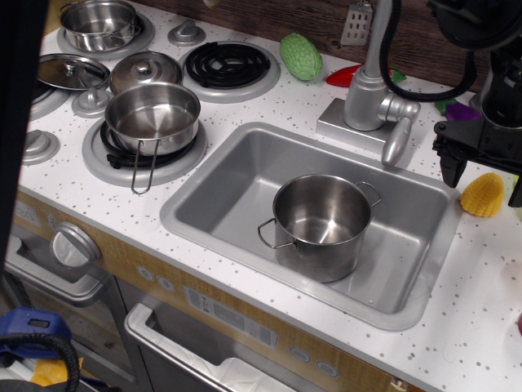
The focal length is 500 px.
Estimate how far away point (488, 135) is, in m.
0.371
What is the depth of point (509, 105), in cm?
33.7
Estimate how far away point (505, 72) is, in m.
0.324
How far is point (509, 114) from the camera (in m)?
0.343
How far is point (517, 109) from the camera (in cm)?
33.2
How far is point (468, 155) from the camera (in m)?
0.414
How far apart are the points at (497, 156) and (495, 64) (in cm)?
7.9
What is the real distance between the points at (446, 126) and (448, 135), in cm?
0.9
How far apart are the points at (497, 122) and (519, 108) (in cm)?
2.0
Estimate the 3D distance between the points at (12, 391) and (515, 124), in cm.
34.9
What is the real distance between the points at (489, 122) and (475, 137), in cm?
4.4
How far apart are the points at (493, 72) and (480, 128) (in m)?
0.064
